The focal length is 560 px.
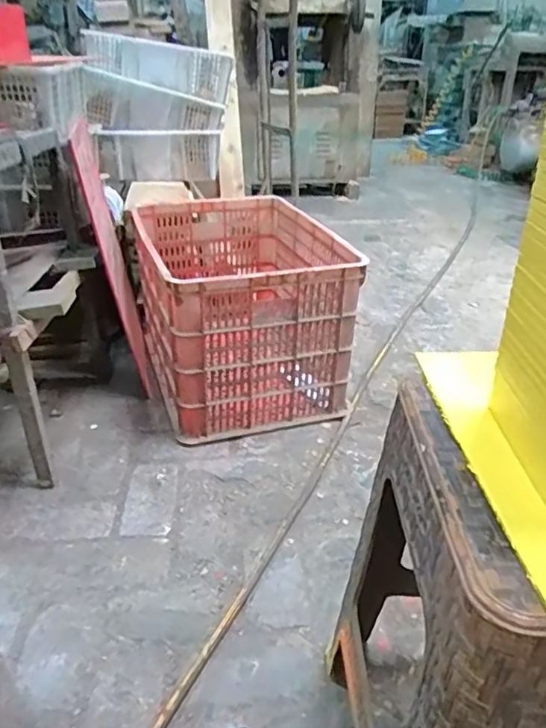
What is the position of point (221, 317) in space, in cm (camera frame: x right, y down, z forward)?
(-10.2, -9.2, 111.2)

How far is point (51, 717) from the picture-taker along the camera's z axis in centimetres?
72.4

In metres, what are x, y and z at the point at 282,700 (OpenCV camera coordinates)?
(0.012, 0.444, 0.746)

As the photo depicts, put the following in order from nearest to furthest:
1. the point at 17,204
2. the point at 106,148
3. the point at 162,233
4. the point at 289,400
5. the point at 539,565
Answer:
the point at 539,565
the point at 289,400
the point at 17,204
the point at 162,233
the point at 106,148

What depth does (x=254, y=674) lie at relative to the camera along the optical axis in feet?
2.545

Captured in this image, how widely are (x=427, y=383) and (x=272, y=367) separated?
0.711 meters

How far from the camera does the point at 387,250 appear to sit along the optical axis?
2520 millimetres

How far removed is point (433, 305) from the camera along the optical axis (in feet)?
6.424

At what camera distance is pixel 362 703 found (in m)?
0.583

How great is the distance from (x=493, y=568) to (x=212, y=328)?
844mm

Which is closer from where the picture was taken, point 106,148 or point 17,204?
point 17,204

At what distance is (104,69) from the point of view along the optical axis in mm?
1797

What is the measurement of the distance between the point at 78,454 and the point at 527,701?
3.404 ft

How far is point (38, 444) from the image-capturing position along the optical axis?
1.065m

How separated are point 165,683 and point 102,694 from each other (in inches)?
3.27

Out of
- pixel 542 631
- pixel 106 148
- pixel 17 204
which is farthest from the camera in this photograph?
pixel 106 148

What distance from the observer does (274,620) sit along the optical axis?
846 mm

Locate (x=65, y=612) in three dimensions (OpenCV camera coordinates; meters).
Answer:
(-0.321, 0.383, 0.872)

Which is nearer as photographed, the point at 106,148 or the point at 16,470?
the point at 16,470

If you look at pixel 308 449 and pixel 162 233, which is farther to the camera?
pixel 162 233

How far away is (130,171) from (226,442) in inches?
49.14

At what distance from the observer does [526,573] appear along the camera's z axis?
331 millimetres

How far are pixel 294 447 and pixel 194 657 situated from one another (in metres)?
0.524
